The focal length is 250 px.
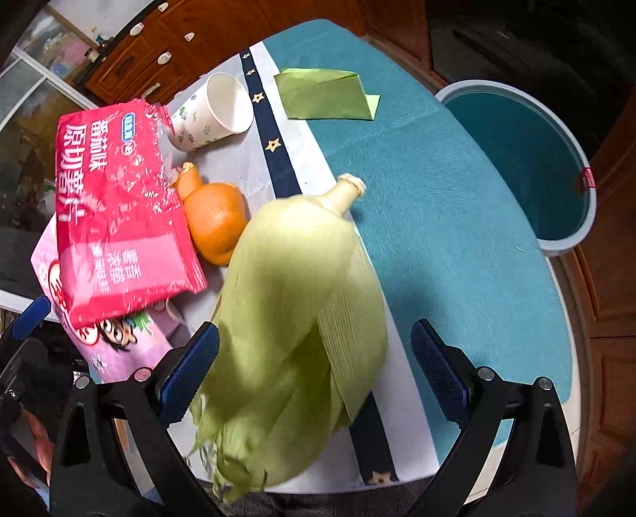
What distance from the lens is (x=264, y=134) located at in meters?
0.219

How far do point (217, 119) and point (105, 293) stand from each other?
17.7 centimetres

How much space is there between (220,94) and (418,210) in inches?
8.74

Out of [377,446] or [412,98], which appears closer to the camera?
[377,446]

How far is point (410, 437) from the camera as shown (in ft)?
0.364

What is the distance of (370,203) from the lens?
0.533 ft

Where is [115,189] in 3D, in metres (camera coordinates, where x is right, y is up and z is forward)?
(-0.158, 0.054, 0.141)

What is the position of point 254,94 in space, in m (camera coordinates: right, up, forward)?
(-0.073, 0.200, 0.249)

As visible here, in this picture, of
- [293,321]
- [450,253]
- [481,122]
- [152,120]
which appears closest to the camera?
[293,321]

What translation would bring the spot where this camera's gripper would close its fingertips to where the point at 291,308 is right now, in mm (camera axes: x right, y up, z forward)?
(-12, 13, -17)

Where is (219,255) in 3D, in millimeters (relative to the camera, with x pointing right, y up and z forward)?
(-70, 1, 172)

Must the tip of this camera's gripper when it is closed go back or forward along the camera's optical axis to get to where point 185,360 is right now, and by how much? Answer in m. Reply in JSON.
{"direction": "back", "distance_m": 0.054}

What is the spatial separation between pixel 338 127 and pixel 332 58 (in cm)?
13.4

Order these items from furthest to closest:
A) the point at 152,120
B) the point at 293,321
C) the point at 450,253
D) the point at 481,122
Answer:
the point at 481,122 > the point at 152,120 > the point at 450,253 > the point at 293,321

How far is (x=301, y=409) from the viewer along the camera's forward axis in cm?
12.2

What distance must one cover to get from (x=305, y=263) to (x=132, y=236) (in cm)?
13.3

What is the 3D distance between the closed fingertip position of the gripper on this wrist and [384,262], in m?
0.057

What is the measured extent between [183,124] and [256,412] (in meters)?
0.266

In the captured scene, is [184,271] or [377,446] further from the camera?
[184,271]

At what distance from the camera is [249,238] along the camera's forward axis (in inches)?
4.40

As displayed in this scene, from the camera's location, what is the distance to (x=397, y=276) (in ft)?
0.472

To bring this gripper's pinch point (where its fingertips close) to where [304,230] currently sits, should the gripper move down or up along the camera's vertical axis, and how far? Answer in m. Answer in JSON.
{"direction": "up", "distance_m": 0.048}

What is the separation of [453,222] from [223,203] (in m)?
0.156

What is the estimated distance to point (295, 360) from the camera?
12.4 cm

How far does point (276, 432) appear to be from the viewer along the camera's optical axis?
4.78 inches

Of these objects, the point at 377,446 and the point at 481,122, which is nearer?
the point at 377,446

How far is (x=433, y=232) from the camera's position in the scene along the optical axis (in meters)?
0.142
